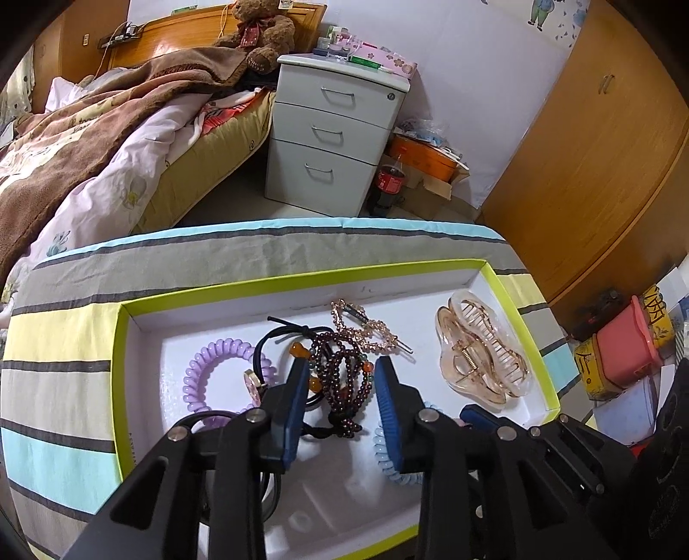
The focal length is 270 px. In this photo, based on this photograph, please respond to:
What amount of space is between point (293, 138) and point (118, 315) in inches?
33.36

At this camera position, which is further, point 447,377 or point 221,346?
point 447,377

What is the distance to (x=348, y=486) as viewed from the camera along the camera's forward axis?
11.8 cm

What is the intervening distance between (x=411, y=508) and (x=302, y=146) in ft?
3.047

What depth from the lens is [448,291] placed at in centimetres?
21.8

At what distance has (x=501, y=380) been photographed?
0.455 feet

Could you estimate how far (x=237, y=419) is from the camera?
0.073 m

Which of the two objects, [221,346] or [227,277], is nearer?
[221,346]

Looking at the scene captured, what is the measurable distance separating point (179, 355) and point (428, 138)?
3.886 ft

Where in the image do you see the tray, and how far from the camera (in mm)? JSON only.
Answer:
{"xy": [301, 280], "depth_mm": 152}

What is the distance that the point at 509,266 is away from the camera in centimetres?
27.6

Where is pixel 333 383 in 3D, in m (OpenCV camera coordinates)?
(-0.004, 0.047, 0.138)

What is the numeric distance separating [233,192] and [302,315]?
98.3 cm

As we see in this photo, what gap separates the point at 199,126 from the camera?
1.619ft

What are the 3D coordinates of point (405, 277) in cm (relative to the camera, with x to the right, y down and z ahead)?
(4.6, -1.4, 18.7)

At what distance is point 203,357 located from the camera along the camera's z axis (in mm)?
133

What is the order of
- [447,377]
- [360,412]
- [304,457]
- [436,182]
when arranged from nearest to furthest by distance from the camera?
[304,457]
[360,412]
[447,377]
[436,182]

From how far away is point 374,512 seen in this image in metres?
0.111

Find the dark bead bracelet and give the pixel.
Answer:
(344, 374)
